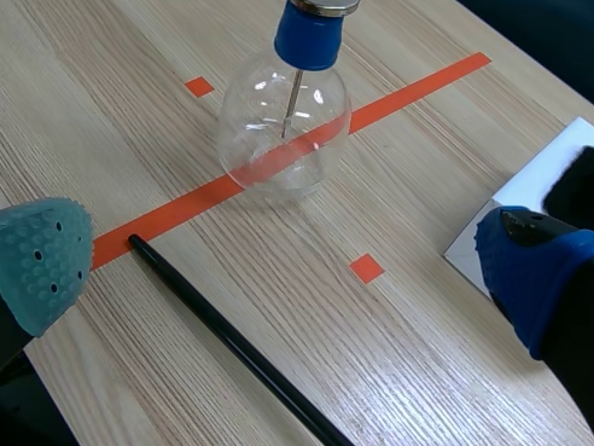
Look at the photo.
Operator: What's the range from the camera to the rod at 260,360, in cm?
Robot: 29 cm
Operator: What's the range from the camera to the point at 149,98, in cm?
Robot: 40 cm
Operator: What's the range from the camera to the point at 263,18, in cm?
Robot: 49 cm
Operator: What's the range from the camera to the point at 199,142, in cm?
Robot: 38 cm
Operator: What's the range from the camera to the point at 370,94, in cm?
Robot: 45 cm
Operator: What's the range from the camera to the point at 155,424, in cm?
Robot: 27 cm
